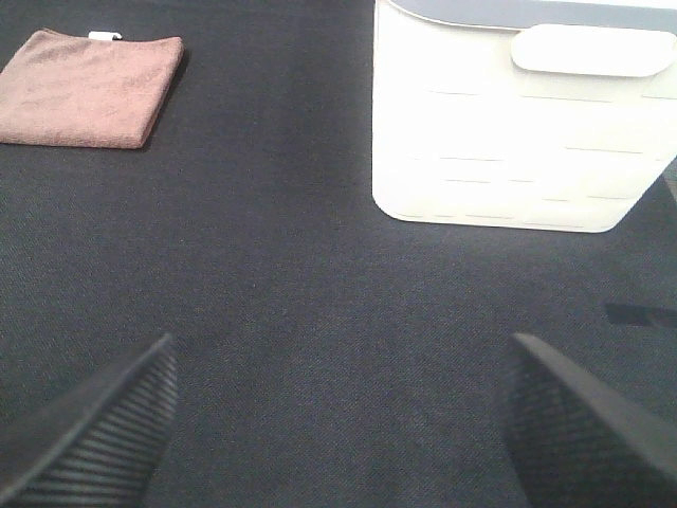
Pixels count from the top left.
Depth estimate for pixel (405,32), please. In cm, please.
31 cm

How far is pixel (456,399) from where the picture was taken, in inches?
14 in

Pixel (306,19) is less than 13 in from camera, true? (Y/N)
N

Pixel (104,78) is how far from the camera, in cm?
55 cm

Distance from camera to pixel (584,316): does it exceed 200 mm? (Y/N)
Y

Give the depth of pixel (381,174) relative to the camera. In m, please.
0.43 m

